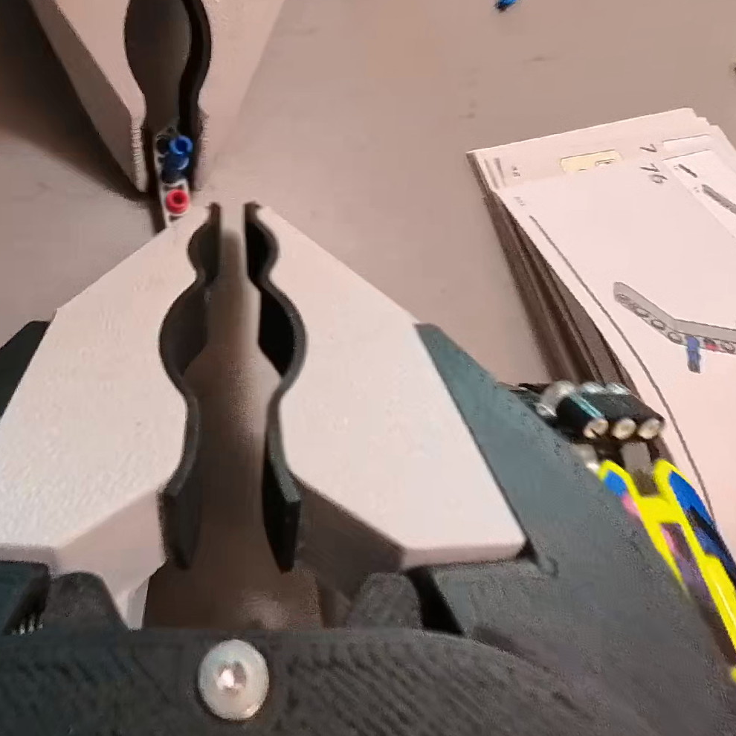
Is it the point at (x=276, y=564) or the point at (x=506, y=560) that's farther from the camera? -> point at (x=276, y=564)
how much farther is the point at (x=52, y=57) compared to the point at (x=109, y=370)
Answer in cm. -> 5
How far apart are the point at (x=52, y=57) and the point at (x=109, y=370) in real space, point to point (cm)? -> 11
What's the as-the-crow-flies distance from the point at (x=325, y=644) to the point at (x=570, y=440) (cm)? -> 10
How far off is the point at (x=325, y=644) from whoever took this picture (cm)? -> 6
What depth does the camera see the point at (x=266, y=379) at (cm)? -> 15
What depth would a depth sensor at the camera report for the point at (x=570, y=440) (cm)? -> 15
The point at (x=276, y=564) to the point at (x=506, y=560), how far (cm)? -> 8
